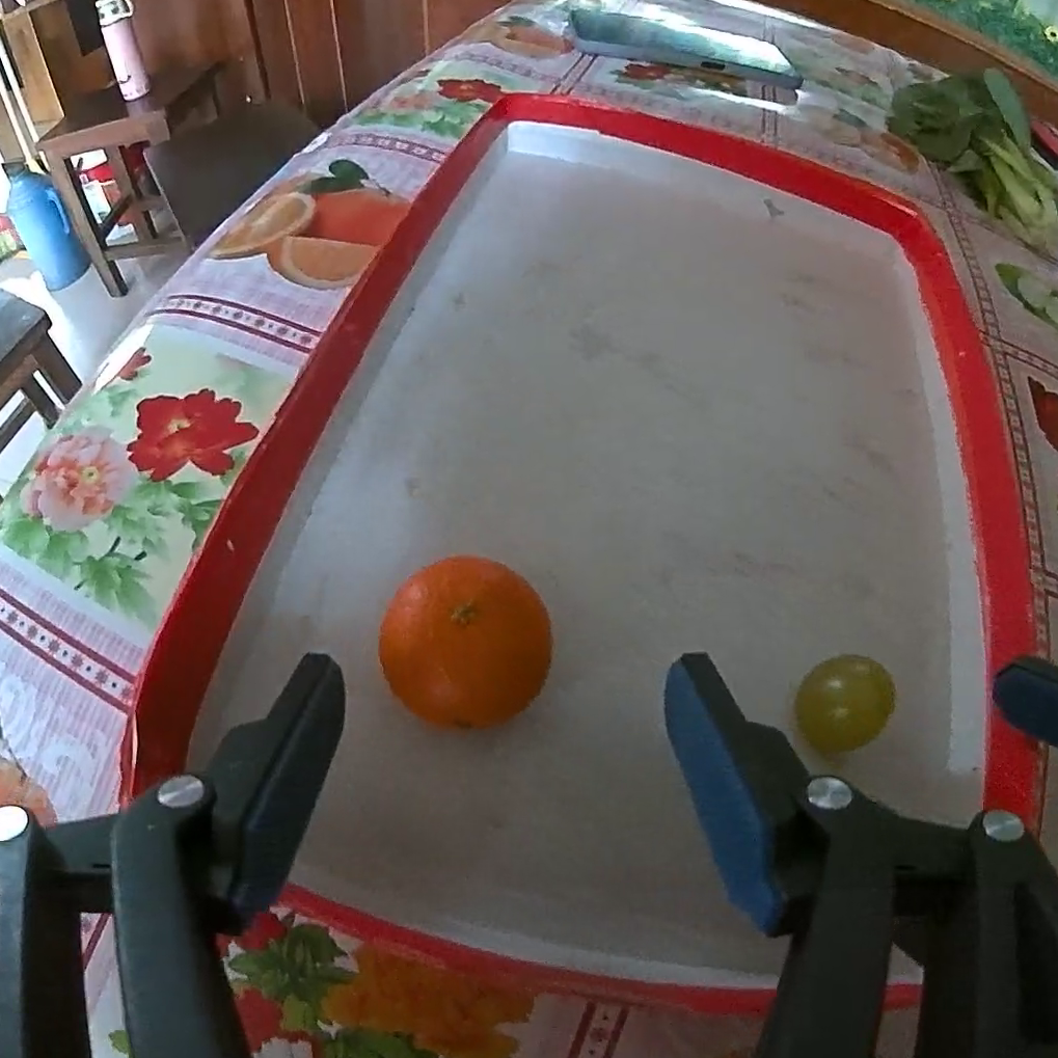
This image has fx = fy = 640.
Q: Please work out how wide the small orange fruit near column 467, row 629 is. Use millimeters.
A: 35 millimeters
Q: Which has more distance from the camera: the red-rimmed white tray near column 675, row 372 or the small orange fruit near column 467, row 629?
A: the red-rimmed white tray
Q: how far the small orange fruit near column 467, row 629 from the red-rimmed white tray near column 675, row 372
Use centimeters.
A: 11.8 centimeters
